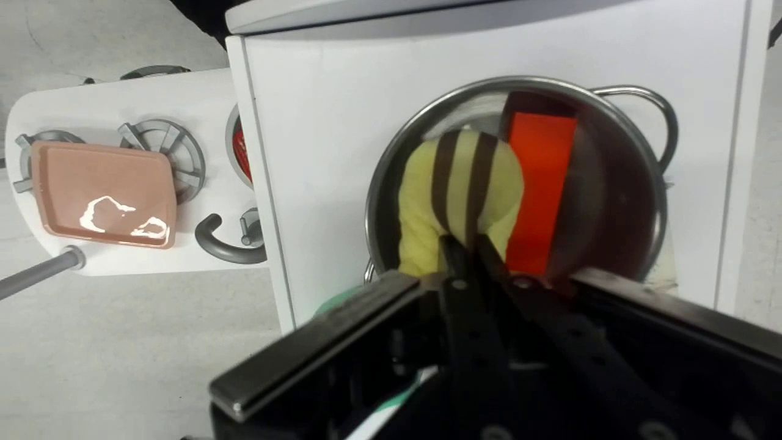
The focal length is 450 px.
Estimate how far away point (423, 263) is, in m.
0.171
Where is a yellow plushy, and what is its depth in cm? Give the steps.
Pixel: (462, 181)
Edges: (398, 203), (520, 202)
Apparent size = sqrt((520 - 398)**2 + (203 - 202)**2) = 122 px
Physical size ~ 4.7 cm
Distance from the camera = focal length * physical size / apparent size = 450 * 4.7 / 122 = 17.3 cm
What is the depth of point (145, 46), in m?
1.092
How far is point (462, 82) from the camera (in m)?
0.236
